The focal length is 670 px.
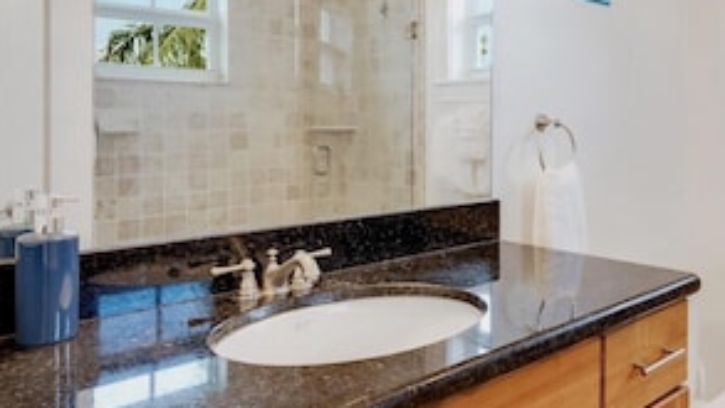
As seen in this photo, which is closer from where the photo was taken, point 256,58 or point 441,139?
point 256,58

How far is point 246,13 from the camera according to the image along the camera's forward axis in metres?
1.27

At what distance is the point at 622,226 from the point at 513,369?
1273 millimetres

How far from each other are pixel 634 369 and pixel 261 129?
0.80m

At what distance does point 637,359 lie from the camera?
1.10m

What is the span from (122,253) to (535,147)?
3.37 feet

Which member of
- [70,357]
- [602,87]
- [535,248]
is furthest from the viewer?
[602,87]

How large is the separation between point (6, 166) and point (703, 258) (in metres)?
2.04

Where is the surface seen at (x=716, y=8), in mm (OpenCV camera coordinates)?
(1211, -667, 2052)

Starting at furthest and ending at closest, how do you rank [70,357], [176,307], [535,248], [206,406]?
[535,248]
[176,307]
[70,357]
[206,406]

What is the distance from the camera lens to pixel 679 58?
7.03 ft

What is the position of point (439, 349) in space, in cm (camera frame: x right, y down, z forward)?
(11, 18, 87)

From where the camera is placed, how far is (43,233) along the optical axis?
1041mm

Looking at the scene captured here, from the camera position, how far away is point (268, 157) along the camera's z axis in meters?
1.33

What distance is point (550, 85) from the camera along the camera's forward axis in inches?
68.7

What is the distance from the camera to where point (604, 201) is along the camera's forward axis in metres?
1.92

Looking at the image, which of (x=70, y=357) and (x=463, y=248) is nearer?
(x=70, y=357)

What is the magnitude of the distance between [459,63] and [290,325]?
754 mm

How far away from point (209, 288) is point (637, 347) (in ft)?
2.39

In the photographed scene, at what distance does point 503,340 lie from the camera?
889mm

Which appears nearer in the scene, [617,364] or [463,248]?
[617,364]

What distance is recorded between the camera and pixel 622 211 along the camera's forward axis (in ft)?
6.47

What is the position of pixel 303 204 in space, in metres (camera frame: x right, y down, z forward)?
(-0.10, 0.00, 1.36)
